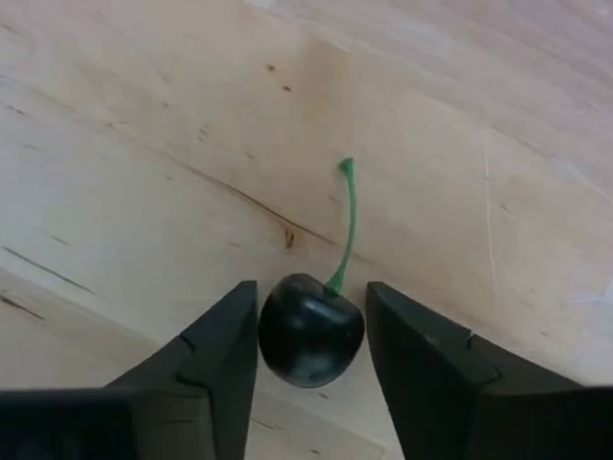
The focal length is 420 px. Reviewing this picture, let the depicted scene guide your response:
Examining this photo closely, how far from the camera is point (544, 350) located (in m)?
0.12

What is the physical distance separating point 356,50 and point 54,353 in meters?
0.11

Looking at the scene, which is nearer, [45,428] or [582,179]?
[45,428]

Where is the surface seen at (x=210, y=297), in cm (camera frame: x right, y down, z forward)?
(-2.5, 1.8, 10.8)

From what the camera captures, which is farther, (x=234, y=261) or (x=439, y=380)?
(x=234, y=261)

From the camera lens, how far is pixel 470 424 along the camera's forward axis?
0.06 m

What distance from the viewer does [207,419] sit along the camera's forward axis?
0.05m

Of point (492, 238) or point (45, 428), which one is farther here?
point (492, 238)

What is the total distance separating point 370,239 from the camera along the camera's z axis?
0.358ft

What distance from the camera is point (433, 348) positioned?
0.07m

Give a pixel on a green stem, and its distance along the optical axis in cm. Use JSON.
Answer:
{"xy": [351, 224], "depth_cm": 10.8}

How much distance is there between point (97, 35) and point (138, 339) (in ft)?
0.26

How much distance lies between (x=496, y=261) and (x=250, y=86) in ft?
0.26

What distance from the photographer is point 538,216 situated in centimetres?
11.2

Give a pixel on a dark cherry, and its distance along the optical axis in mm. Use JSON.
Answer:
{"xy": [310, 329], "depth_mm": 93}

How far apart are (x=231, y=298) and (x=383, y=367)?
38mm

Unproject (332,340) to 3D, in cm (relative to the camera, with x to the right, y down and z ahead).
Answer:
(0.6, 2.5, 9.4)

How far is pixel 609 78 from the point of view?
0.360 ft

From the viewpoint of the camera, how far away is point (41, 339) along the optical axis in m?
0.10
